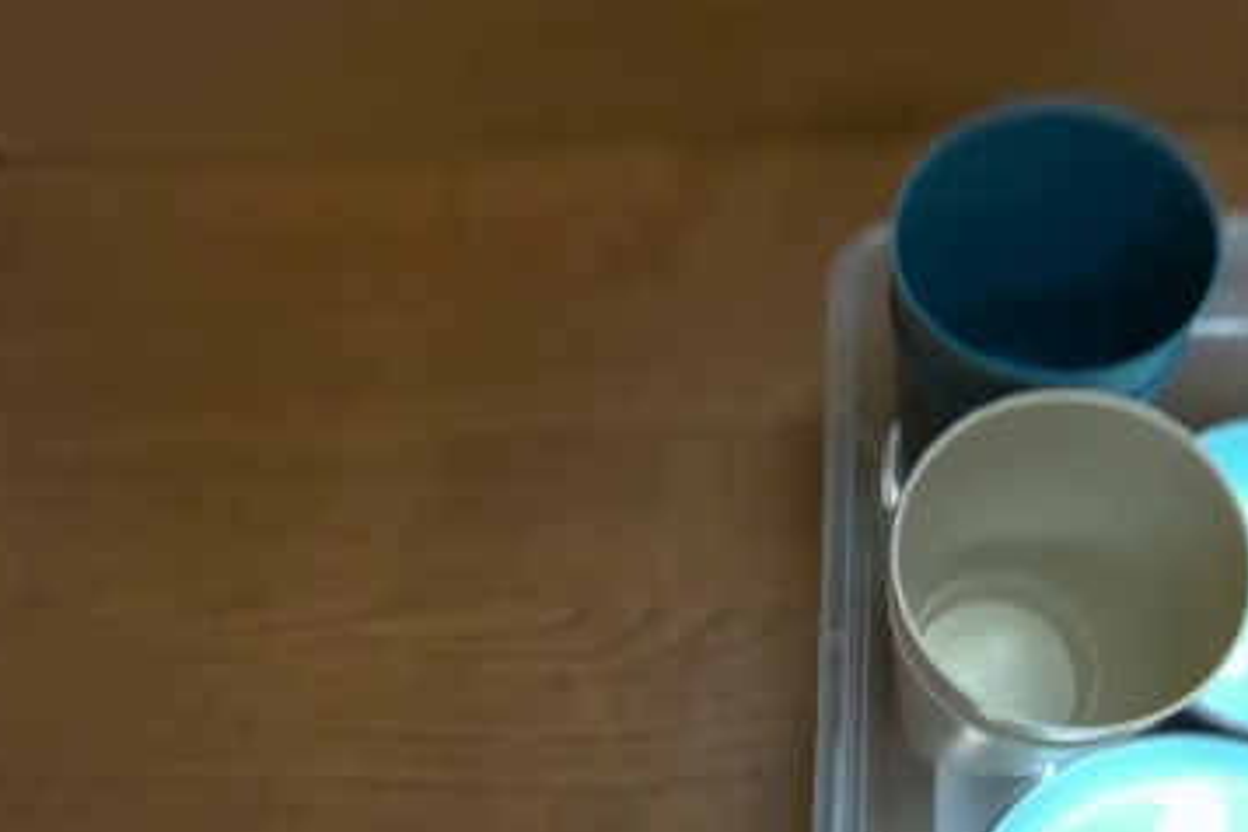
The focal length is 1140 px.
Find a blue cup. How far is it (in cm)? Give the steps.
Position in the image: (1053, 211)
Edge pixels: (894, 287), (1218, 263)
Apparent size = sqrt((1218 - 894)^2 + (287 - 263)^2) = 325 px
True size ≈ 9.1 cm
Depth = focal length * true size / apparent size = 1140 * 9.1 / 325 = 31.9 cm
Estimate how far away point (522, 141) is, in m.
0.598
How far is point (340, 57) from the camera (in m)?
0.545
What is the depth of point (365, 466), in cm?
54.7
